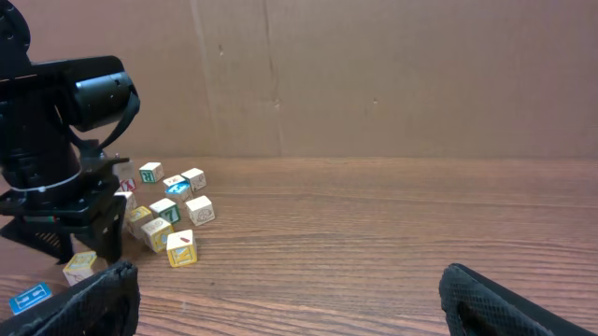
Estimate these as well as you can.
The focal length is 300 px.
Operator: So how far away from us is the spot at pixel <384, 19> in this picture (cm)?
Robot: Roughly 51.1 cm from the viewpoint.
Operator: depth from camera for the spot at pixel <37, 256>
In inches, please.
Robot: Roughly 16.2 in.
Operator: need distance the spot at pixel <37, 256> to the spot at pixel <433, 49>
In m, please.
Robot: That's roughly 0.679 m.
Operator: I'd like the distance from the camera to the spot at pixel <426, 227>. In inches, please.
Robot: Roughly 15.7 in.
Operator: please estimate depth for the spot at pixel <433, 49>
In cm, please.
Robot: It's roughly 51.4 cm from the lens.
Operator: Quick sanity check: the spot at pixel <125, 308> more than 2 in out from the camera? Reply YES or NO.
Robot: YES
